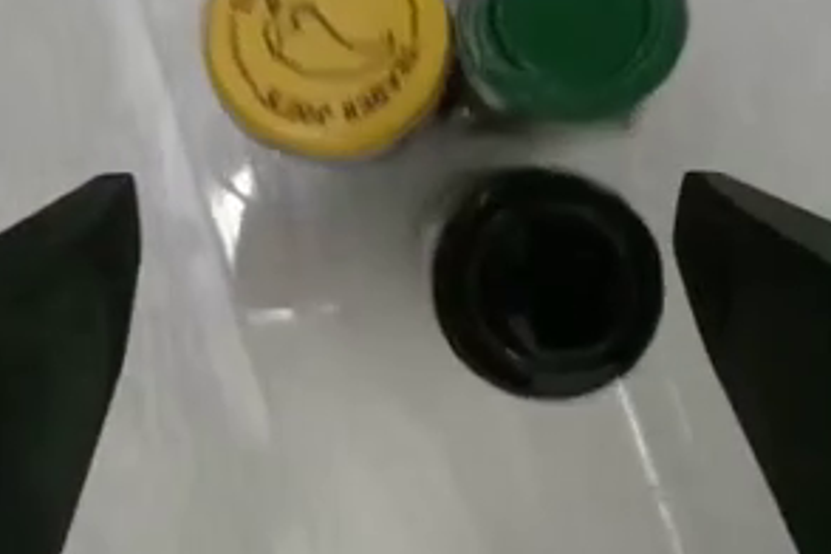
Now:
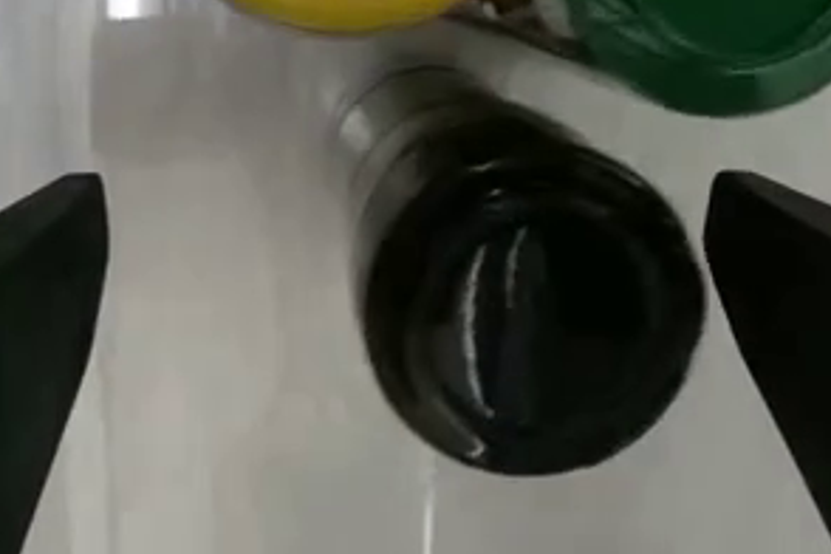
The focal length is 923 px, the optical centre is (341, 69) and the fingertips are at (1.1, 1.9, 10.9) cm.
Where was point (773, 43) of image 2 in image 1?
[618, 66]
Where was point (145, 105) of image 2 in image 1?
[272, 268]
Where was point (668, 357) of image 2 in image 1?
[643, 290]
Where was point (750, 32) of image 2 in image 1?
[602, 64]
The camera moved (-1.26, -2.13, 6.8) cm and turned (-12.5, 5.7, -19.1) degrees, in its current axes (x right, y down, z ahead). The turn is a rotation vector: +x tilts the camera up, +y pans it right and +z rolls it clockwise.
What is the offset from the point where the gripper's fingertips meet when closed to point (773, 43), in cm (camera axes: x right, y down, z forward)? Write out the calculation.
Match in image 1: (618, 66)
Lens distortion: small
With the camera's turn undone = (618, 66) rotated by (12.5, -5.7, 19.1) degrees = (544, -56)
Parallax in x = 544 - 773 = -229 px
Pixels from centre = 544 - 341 = 203 px
Depth = (focal length × move right - pixels from centre × move ahead) / parallax = (923 × (-1.26) - 203 × 6.8) / (-229) = (-1162.98 - 1380.4) / (-229) = -2543.38 / (-229) = 11.1 cm
Right of the camera = (x - centre x) × depth / focal length = (773 - 341) × 11.1 / 923 = 5.2 cm
Down from the camera = (y - centre y) × depth / focal length = (43 - 69) × 11.1 / 923 = -0.3 cm
Offset = (right, down, depth) - fingertips = (5.2, -0.3, 11.1) - (1.1, 1.9, 10.9) = (4.1, -2.2, 0.2) cm
Between the fingers? no
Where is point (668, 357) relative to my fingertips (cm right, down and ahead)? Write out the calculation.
Match in image 1: (643, 290)
Lens distortion: small
With the camera's turn undone = (643, 290) rotated by (12.5, -5.7, 19.1) degrees = (486, 151)
Parallax in y = 151 - 357 = -206 px
Pixels from centre = 151 - 69 = 82 px
Depth = (focal length × move down - pixels from centre × move ahead) / parallax = (923 × (-2.13) - 82 × 6.8) / (-206) = (-1965.99 - 557.6) / (-206) = -2523.59 / (-206) = 12.3 cm
Right of the camera = (x - centre x) × depth / focal length = (668 - 341) × 12.3 / 923 = 4.4 cm
Down from the camera = (y - centre y) × depth / focal length = (357 - 69) × 12.3 / 923 = 3.8 cm
Offset = (right, down, depth) - fingertips = (4.4, 3.8, 12.3) - (1.1, 1.9, 10.9) = (3.3, 1.9, 1.4) cm
Between the fingers? no
